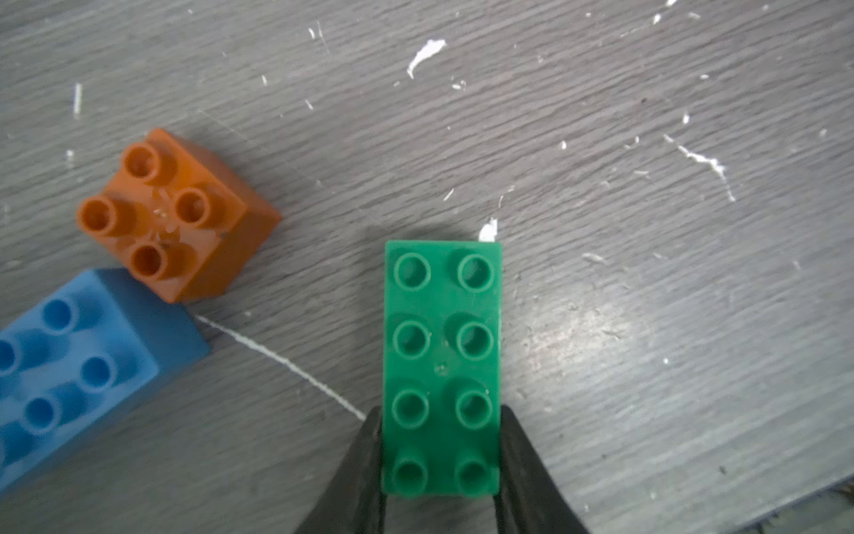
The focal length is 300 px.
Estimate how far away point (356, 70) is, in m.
0.096
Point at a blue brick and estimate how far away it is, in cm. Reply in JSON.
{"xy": [102, 343], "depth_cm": 7.6}
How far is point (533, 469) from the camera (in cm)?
6.7
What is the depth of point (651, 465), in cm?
10.0
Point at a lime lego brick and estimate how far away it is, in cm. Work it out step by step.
Position in the image: (443, 277)
Edge pixels: (384, 368), (499, 370)
Apparent size = sqrt((499 - 384)**2 + (370 - 368)**2) = 115 px
Physical size ~ 2.9 cm
Distance = focal length * physical size / apparent size = 300 * 2.9 / 115 = 7.6 cm
